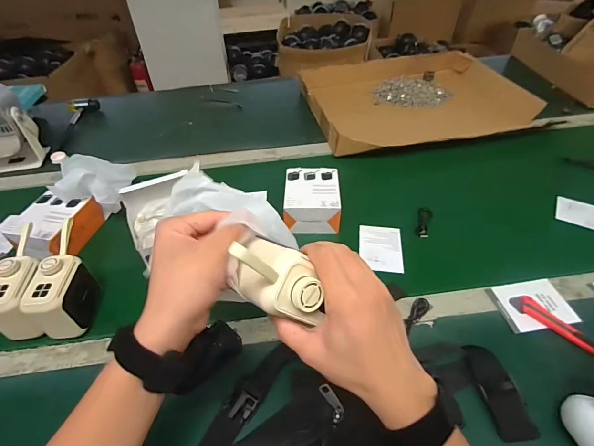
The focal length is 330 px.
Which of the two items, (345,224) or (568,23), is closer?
(345,224)

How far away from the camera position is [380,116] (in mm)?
861

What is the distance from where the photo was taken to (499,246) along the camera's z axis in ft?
1.915

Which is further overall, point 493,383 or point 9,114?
point 9,114

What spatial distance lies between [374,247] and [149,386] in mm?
418

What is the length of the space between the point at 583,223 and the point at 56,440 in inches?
32.12

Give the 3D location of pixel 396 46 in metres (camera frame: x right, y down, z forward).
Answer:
(0.641, -1.145, 2.179)

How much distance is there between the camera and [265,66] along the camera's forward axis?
229.3 cm

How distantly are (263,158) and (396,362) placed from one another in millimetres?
619

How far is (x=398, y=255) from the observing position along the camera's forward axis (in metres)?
0.567

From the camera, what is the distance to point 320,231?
1.953ft

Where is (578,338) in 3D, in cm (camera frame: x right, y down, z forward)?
(36.6, 15.1, 44.8)

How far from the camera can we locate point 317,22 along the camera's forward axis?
2.097 meters

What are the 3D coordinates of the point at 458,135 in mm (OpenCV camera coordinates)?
(367, -199, 775)

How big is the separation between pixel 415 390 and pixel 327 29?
229.8cm

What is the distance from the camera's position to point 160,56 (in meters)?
2.230

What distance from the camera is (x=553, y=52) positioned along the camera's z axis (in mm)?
1019

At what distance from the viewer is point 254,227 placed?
0.945ft

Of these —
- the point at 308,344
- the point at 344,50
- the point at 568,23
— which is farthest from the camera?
the point at 344,50

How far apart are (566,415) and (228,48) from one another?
280.8 cm

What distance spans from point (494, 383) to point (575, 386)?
0.105 m

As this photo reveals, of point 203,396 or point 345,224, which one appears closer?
point 203,396

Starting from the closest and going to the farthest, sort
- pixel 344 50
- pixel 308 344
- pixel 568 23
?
pixel 308 344
pixel 568 23
pixel 344 50
